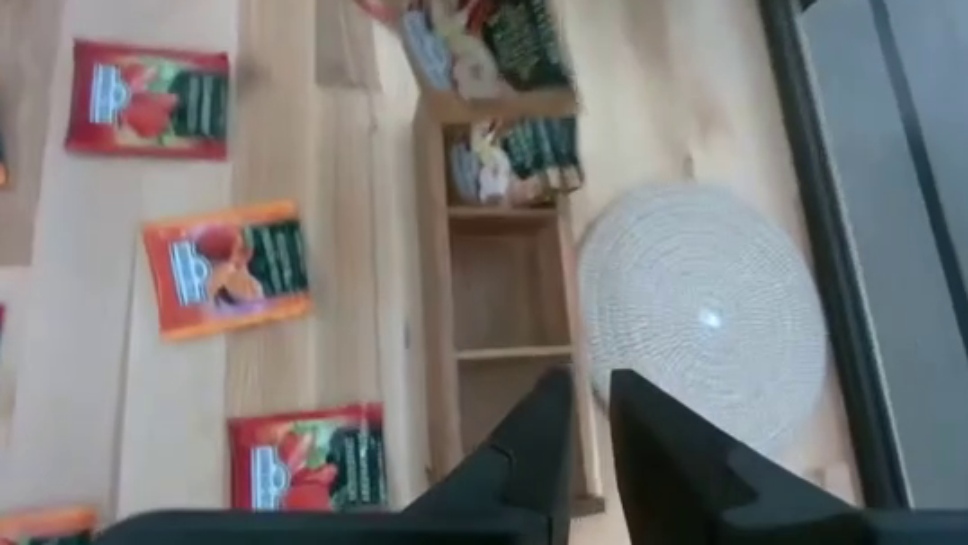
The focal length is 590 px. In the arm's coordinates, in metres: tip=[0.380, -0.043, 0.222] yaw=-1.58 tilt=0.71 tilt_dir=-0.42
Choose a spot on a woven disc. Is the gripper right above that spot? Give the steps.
Woven disc: at (699, 292)
Where the gripper would land: (417, 435)
Offset right in the picture: about 0.181 m
Offset up in the picture: about 0.096 m
Picture right, in the arm's axes = (cos(yaw), sin(yaw)) = (cos(-1.58), sin(-1.58)) = (-0.009, -1.000)
Picture up, in the arm's axes = (-sin(yaw), cos(yaw)) = (1.000, -0.009)
Move = offset right * picture right + offset up * picture up = 0.181 * (-0.009, -1.000) + 0.096 * (1.000, -0.009) = (0.094, -0.182) m
Goal = tip + move = (0.380, -0.043) + (0.094, -0.182) = (0.474, -0.225) m
Distance to move = sqrt(0.094^2 + (-0.182)^2) = 0.205 m
Lined up (within 0.02 m)? 0.205 >= 0.02, so no
